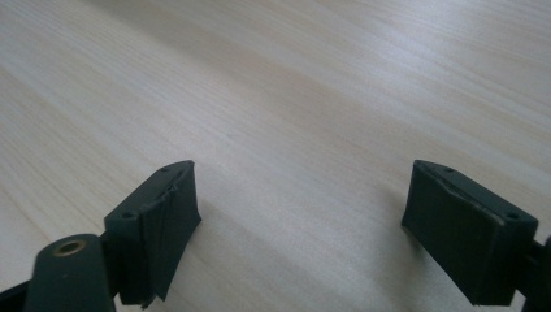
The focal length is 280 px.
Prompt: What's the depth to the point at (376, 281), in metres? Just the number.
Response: 0.096

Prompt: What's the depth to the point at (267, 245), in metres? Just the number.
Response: 0.102

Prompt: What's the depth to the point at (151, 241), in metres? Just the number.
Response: 0.063

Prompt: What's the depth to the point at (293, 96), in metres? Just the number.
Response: 0.135

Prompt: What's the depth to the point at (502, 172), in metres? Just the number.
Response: 0.115

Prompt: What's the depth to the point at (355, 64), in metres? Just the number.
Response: 0.145

